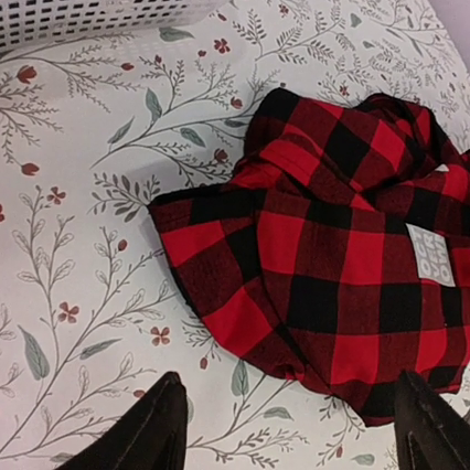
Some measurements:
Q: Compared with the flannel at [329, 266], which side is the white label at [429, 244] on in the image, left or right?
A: right
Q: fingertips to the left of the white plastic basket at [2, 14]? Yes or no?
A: No.
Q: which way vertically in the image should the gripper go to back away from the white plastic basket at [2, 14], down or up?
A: down
